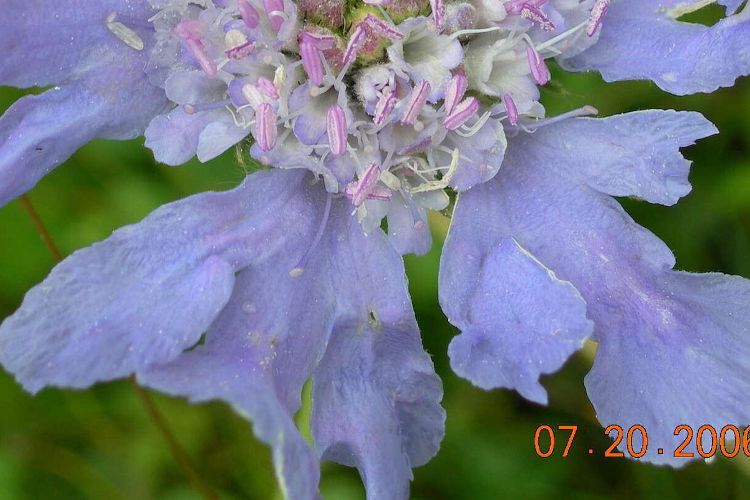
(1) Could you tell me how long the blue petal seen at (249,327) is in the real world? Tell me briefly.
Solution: Looks like 2.2 centimetres.
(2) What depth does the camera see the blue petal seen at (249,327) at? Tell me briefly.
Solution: 9.1 centimetres from the camera.
